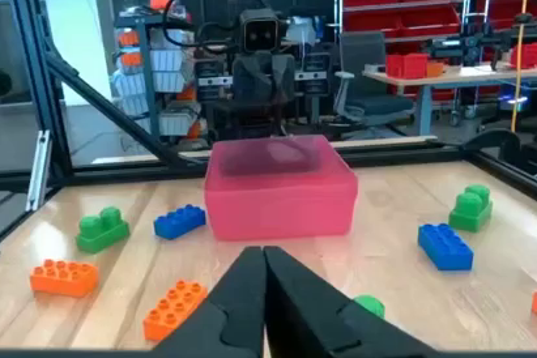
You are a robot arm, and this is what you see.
Input: Where along the depth axis is the orange eight-stud block at (167, 316), counting from the camera? A rough figure will do. Spell it out.
Output: Thirty-five centimetres
Input: Give the true size of the blue block at (448, 252) along its longest axis. A rough figure will do. Spell it out.
Output: Six centimetres
Input: What's the distance from my viewpoint to the blue block at (448, 252)? A rough figure will do. Spell it out.
Output: Forty-one centimetres
